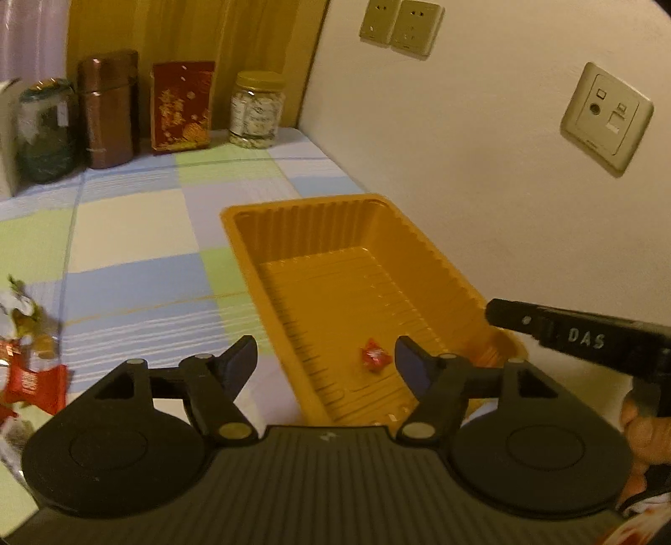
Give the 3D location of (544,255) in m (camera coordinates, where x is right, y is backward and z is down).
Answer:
(0.239, -0.285, -0.011)

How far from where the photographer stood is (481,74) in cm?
29.4

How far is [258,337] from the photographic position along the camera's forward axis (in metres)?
0.282

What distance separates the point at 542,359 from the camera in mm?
297

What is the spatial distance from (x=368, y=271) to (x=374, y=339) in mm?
99

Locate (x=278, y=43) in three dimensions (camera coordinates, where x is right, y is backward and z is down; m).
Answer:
(-0.095, -0.511, -0.444)

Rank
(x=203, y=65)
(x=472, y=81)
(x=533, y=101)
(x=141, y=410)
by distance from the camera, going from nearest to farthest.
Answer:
(x=141, y=410) < (x=533, y=101) < (x=472, y=81) < (x=203, y=65)

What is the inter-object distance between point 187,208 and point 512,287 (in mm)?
425

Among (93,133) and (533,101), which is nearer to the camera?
(533,101)

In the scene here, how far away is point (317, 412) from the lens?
179 mm

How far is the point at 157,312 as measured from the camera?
271 millimetres

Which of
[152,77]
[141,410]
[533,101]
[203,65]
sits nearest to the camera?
[141,410]

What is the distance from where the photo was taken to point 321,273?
0.361 metres

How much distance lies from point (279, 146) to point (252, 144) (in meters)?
0.057

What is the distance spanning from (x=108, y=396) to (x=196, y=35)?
0.600 meters

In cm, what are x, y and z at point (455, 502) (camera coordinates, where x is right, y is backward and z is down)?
(2.2, -3.8, 4.0)

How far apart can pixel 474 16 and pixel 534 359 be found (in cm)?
43.3

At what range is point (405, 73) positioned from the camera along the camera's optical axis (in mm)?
392

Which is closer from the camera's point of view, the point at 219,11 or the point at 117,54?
the point at 117,54

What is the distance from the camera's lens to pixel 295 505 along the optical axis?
1.59 inches

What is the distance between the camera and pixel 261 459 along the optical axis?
5.1 cm

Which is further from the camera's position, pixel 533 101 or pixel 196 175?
pixel 196 175

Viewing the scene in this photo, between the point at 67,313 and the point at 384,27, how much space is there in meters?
0.576
